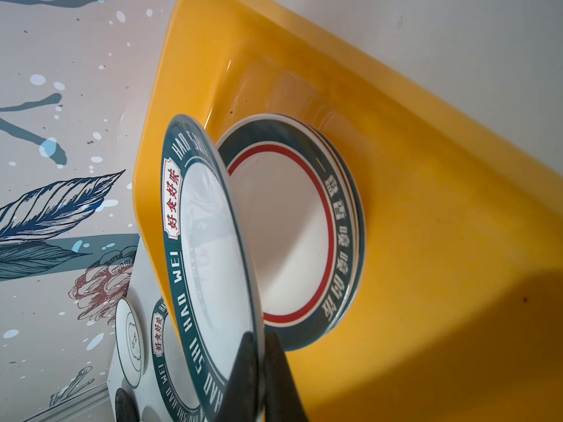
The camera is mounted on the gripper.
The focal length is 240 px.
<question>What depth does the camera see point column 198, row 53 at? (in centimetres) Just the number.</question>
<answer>22.5</answer>
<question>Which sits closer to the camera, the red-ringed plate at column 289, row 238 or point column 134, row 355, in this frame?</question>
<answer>red-ringed plate at column 289, row 238</answer>
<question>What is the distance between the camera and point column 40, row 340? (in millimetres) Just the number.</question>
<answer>491</answer>
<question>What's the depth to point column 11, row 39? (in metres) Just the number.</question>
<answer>0.234</answer>
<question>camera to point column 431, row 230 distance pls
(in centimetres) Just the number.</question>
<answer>14.9</answer>
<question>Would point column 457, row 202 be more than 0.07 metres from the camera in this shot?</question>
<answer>yep</answer>
